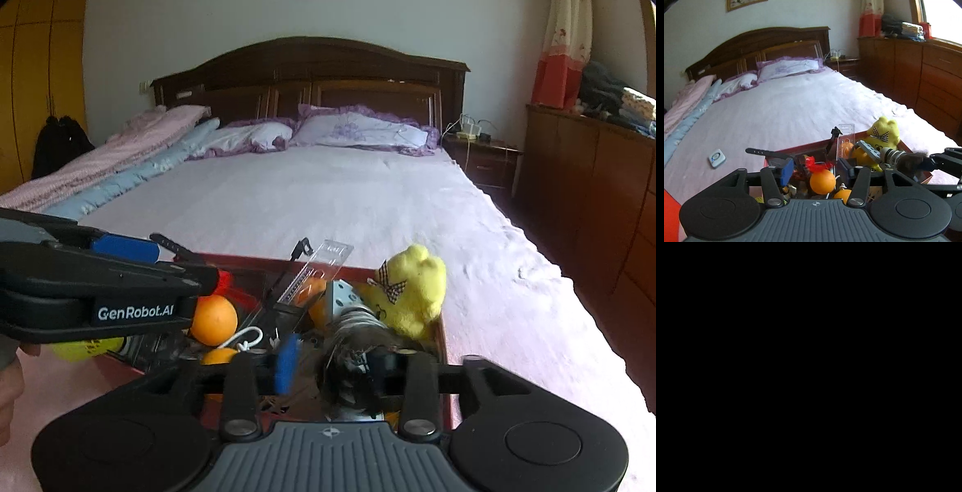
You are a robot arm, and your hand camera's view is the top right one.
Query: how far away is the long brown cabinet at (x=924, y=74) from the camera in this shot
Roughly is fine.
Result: I'd say 902 mm.
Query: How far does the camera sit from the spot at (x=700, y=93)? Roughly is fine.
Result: About 975 mm.
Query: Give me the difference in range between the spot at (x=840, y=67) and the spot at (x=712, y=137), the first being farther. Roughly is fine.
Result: It's 997 mm deeper.
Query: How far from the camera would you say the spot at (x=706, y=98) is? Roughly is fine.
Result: It's about 1024 mm away.
